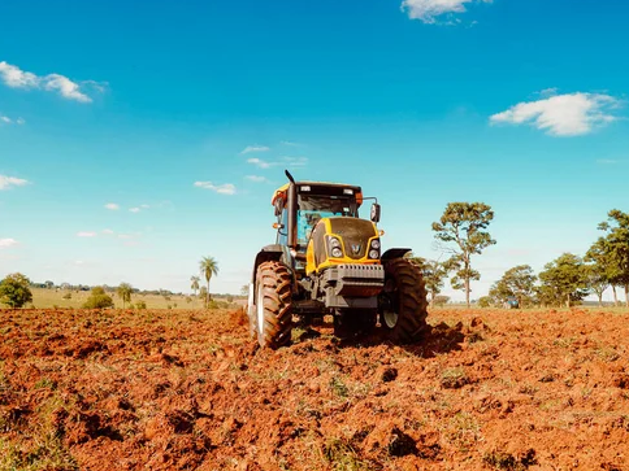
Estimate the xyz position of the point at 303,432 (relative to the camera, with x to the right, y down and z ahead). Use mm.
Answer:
(-98, 1777, 4301)

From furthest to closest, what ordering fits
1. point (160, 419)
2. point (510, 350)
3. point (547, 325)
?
1. point (547, 325)
2. point (510, 350)
3. point (160, 419)

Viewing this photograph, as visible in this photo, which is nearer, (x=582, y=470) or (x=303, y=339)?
(x=582, y=470)

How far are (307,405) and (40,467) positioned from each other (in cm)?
254

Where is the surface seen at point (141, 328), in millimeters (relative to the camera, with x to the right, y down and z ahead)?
(-4690, 2543, 13112)

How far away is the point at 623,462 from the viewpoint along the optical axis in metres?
3.60

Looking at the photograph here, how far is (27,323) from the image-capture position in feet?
45.5

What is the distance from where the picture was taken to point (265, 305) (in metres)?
8.14

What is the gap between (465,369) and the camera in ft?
22.5

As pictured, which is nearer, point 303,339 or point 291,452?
point 291,452

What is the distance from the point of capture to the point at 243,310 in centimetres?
1547

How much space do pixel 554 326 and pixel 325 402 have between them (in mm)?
8335

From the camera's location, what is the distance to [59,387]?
18.9 ft

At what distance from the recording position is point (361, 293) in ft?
25.2

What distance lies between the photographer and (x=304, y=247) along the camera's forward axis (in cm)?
969

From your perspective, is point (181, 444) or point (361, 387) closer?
point (181, 444)

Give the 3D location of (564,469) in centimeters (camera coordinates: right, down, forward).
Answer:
(185, 173, 349)

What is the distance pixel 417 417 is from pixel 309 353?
333 cm

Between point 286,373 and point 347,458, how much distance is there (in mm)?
3218

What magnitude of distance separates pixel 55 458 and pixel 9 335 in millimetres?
8737

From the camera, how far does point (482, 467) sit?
3.59 metres

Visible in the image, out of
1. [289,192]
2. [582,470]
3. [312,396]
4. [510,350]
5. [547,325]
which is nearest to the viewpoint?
[582,470]

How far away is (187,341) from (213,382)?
15.7 feet
